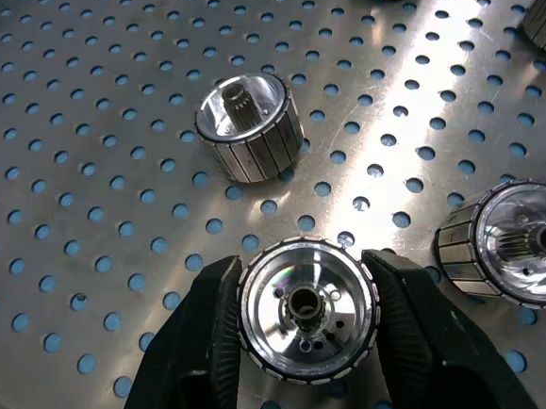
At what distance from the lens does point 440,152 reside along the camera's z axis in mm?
141

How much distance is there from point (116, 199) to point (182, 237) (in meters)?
0.032

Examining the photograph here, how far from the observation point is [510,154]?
0.458 ft

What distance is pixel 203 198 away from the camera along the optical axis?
0.460 ft

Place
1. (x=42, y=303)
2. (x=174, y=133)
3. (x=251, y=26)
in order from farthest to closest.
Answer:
(x=251, y=26), (x=174, y=133), (x=42, y=303)

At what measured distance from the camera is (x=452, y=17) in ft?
0.554

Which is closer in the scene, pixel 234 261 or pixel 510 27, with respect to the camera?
pixel 234 261

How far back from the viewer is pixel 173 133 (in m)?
0.154

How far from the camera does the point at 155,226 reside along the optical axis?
136 mm

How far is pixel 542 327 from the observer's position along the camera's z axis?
0.115 metres

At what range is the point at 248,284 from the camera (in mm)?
106

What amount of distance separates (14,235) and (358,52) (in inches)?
6.27

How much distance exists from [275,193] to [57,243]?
8.3cm

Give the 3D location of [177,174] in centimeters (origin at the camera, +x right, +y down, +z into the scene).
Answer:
(-3.7, -1.2, 14.5)

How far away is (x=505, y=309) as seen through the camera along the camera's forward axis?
0.386 feet

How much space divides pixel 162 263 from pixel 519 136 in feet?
0.465

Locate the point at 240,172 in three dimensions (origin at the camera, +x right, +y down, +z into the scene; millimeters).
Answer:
(-12, -11, 134)

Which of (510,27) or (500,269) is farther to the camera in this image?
(510,27)

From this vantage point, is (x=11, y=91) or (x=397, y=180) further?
(x=11, y=91)

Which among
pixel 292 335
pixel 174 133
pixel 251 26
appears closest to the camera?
pixel 292 335

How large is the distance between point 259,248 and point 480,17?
145 millimetres

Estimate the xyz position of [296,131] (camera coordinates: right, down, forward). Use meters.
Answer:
(0.008, -0.026, 0.134)

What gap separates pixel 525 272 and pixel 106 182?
146 millimetres
